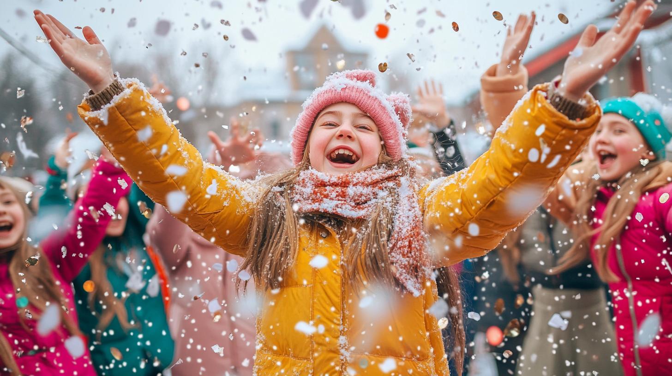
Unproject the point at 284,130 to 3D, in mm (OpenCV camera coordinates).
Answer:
(-1462, -1646, 15266)

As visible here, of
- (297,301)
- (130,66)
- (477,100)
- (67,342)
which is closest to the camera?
(297,301)

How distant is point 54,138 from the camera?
16.4 ft

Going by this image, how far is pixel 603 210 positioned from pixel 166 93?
2.91m

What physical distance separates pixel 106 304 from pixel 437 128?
7.82 feet

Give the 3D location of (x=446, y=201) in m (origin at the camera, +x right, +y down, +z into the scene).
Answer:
(0.36, 0.04, 1.78)

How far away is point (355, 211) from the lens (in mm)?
1884

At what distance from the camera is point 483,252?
1.86m

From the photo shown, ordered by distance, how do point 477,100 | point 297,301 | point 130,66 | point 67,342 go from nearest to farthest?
point 297,301, point 67,342, point 477,100, point 130,66

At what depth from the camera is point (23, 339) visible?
121 inches

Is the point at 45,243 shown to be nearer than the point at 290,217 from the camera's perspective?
No

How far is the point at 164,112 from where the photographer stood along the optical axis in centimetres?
183

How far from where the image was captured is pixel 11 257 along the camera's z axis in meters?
3.19

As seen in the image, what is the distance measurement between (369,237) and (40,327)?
2.32 m

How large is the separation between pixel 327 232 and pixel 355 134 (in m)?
0.44

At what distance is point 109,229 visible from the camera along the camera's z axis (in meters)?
3.41

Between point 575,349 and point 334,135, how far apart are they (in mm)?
2328

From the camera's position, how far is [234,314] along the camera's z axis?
363 cm

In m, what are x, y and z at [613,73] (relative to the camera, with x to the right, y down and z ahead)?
(2.82, -1.16, 5.45)

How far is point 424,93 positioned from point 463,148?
26.7 inches

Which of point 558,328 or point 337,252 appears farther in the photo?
point 558,328

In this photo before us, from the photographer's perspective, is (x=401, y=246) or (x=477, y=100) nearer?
(x=401, y=246)

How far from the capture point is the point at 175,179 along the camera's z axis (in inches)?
70.7
